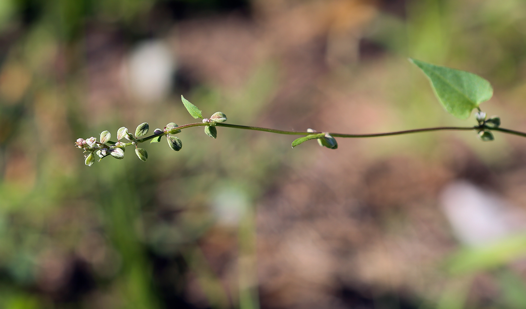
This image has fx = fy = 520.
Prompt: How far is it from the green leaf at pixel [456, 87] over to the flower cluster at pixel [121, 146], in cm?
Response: Somewhere around 9.0 cm.

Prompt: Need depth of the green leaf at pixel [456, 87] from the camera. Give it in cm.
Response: Maybe 14.0 cm.

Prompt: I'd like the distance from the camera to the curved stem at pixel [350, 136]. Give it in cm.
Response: Looks like 12.6 cm.

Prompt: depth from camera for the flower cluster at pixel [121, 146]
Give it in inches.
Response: I'd estimate 5.1 in.

